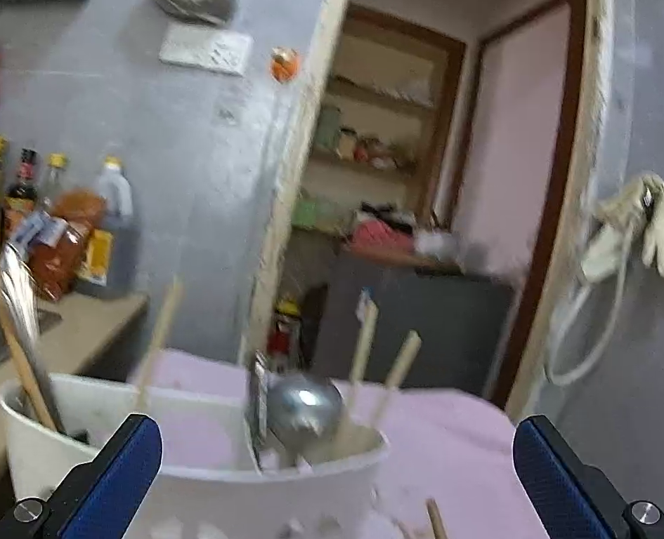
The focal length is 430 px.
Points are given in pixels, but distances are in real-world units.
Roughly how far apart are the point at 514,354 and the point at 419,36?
5.724ft

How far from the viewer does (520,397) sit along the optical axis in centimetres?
103.8

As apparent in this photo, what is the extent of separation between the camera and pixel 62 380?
0.18 meters

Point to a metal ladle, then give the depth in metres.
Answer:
(302, 406), 0.223 metres

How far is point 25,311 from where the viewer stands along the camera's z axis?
168 millimetres

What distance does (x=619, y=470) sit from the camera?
0.76 meters

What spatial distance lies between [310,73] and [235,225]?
0.34 m

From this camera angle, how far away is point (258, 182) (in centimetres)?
82.2

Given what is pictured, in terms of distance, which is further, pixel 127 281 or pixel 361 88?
pixel 361 88

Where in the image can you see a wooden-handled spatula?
[4,316]

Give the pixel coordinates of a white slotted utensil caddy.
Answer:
(218, 525)

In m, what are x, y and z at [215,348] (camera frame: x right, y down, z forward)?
(-0.239, 0.160, 0.853)

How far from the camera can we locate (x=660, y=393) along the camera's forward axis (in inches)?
28.17

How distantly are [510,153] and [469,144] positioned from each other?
1.323 ft

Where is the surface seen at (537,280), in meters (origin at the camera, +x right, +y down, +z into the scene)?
(0.552, 0.023, 1.068)

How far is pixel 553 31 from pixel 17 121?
70.06 inches

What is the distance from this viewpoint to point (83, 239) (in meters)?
0.66

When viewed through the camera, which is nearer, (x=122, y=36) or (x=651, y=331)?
(x=122, y=36)

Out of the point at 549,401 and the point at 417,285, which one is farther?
the point at 417,285

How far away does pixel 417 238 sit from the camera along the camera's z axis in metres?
1.68
